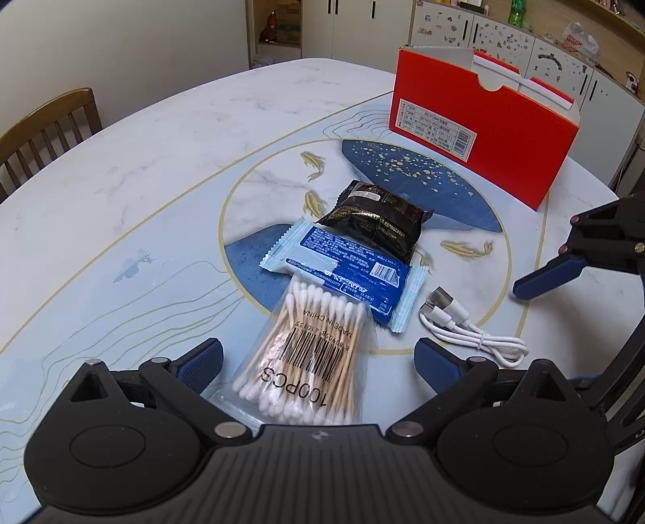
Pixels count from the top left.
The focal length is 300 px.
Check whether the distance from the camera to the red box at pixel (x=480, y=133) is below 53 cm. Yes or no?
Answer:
Yes.
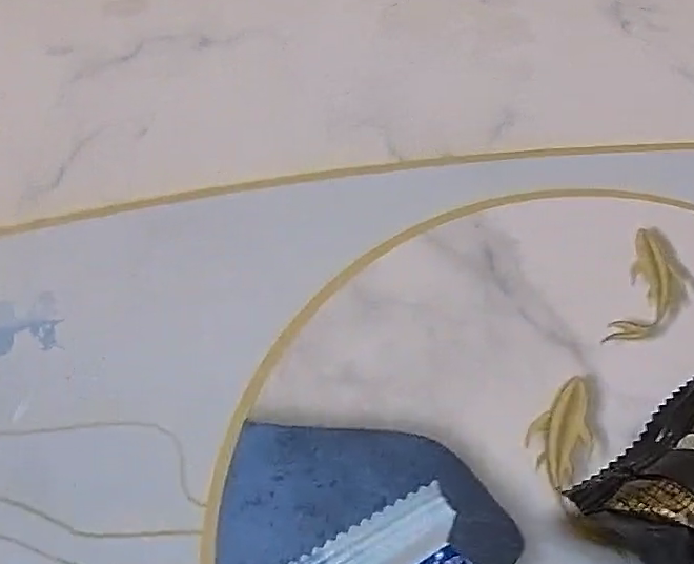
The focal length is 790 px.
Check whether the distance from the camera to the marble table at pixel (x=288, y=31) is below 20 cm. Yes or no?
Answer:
No.
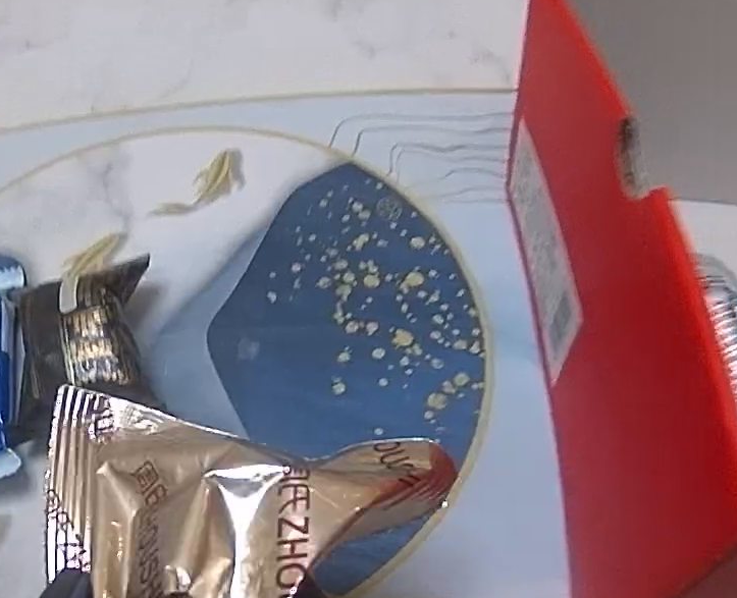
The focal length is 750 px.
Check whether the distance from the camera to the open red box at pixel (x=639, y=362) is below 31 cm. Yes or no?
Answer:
Yes.
